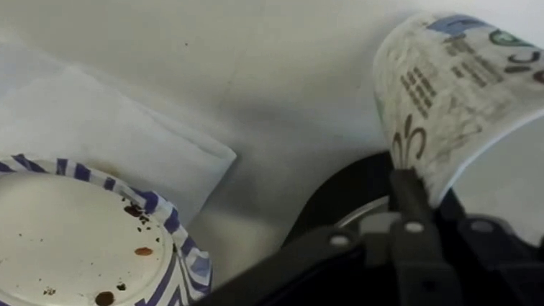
Camera distance of the patterned bowl at 57,244?
11.7 inches

Estimate the real-world distance between the cup at 473,85 and the napkin at 93,112.
7.1 inches

What distance separates the patterned bowl at 57,244 from the spot at 159,273?
2.2 inches

Compute the norm of the vector from the spot at 414,269 to the spot at 58,6.
7.7 inches

Is distance camera to the cup at 473,85 smaller than 4.8 inches?
No

Please compute the straight-line distance between the spot at 139,289 and the spot at 293,57.
6.4 inches

depth from camera for the napkin at 93,112
10.3 inches

The spot at 139,289: less than 7.1 inches from camera?
No

